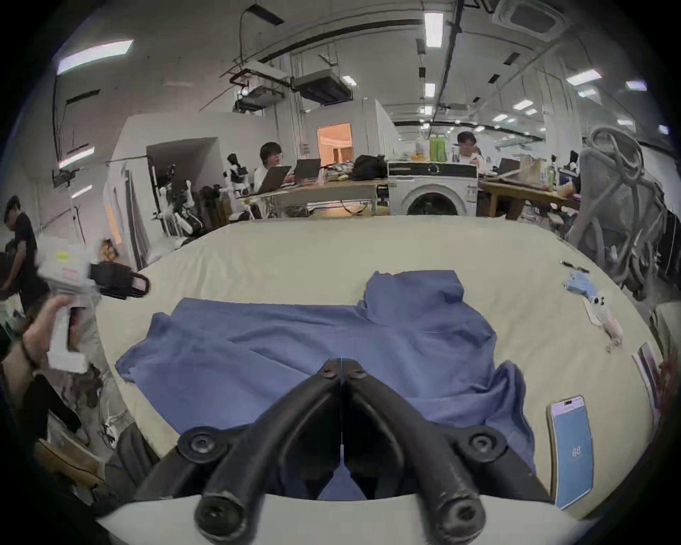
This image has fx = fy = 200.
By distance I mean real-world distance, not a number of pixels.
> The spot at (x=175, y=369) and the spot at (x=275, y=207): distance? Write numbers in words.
One hundred fifty centimetres
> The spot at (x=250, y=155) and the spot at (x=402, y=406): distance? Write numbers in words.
Six hundred fifteen centimetres
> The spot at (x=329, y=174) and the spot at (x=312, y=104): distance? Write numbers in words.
Five hundred eighty-seven centimetres
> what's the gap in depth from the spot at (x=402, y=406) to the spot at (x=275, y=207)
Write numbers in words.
One hundred forty-seven centimetres
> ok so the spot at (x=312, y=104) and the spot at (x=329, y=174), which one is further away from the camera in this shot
The spot at (x=312, y=104)
